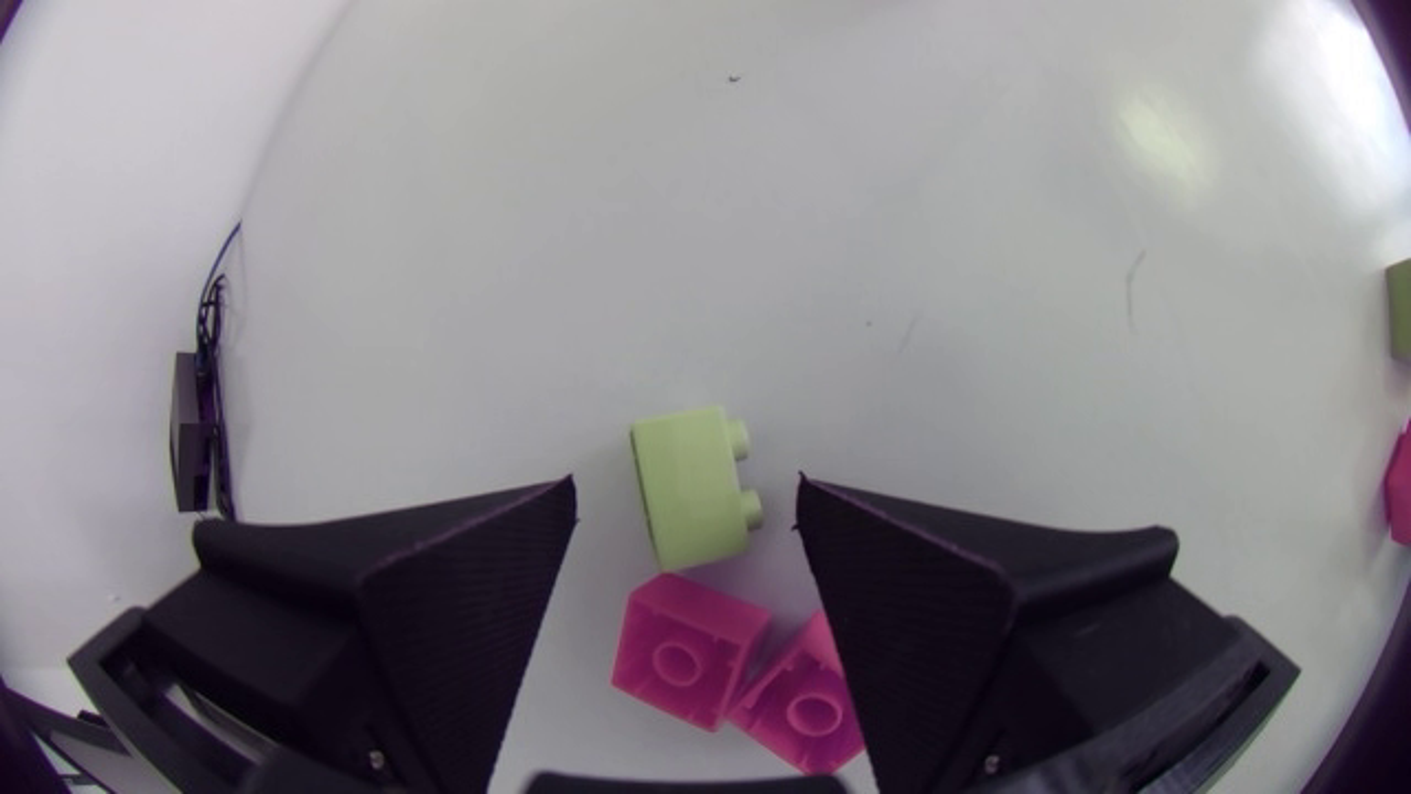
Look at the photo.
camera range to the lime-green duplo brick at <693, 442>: 3.8 inches
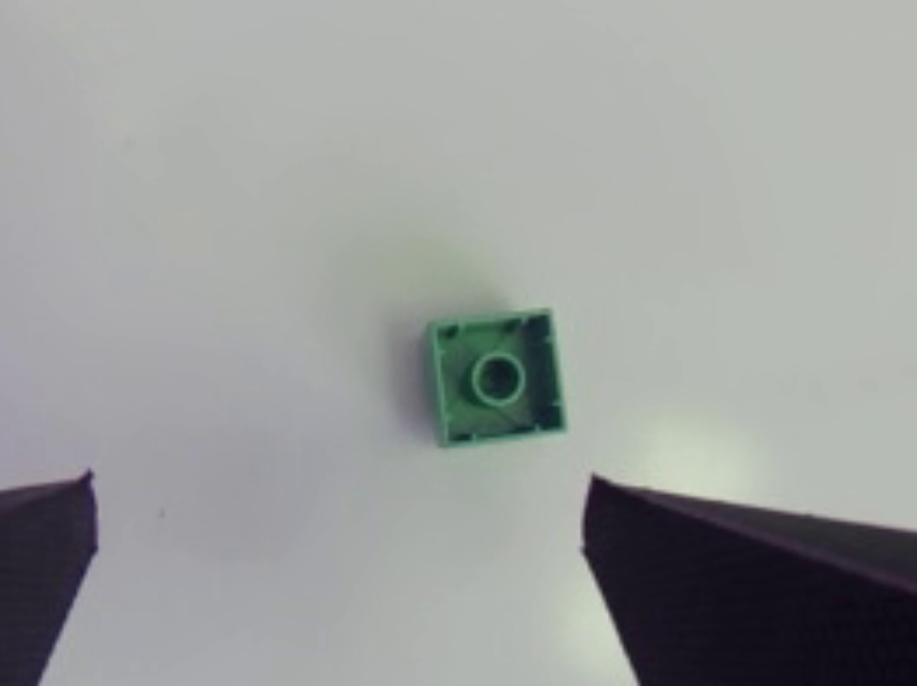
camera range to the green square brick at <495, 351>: 8.1 inches
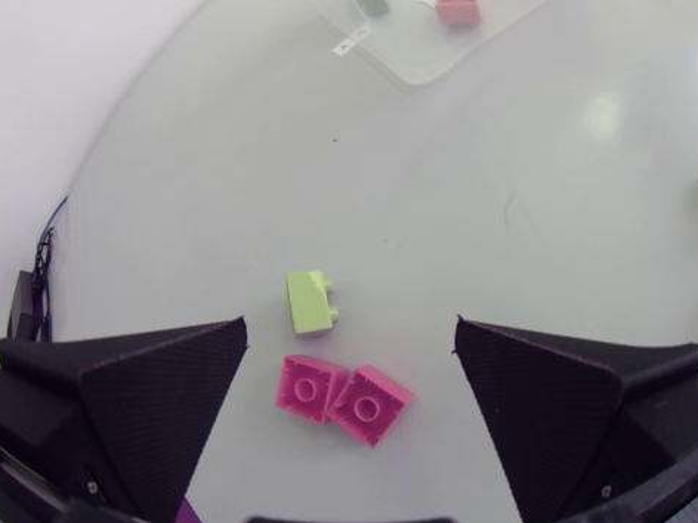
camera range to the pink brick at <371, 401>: 6.0 inches
